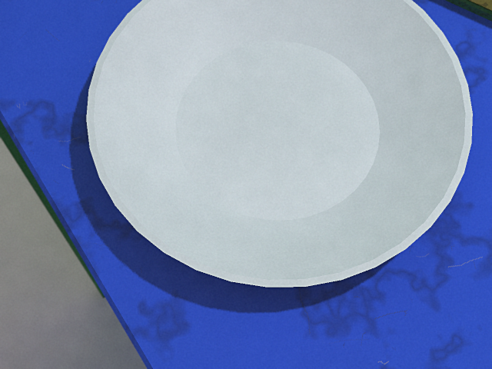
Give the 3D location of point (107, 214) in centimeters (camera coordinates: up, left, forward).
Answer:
(-1.3, 6.0, 31.9)

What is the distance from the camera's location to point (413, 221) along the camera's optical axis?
0.964 feet

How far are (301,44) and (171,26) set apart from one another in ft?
0.202

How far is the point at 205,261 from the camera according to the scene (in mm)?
286

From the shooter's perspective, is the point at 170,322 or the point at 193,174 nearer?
the point at 170,322

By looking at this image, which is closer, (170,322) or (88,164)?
(170,322)

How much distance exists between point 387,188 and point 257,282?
0.073 metres

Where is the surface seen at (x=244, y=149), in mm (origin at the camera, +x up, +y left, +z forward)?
(15, 1, 328)

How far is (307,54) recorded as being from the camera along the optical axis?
349 mm

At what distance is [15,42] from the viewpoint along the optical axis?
35.6 cm

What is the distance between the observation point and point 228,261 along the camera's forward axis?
0.289m

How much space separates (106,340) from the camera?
106.4cm

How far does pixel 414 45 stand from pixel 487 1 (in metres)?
0.049

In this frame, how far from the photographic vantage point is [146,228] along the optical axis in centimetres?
29.0

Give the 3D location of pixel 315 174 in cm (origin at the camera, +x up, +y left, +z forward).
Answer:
(0.5, -3.0, 32.3)

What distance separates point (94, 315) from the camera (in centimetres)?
107.9

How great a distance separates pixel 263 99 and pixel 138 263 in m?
0.093

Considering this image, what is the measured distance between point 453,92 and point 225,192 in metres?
0.107

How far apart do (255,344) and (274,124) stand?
98 millimetres

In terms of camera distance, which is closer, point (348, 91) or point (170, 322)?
point (170, 322)

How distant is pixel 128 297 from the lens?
30.4 centimetres
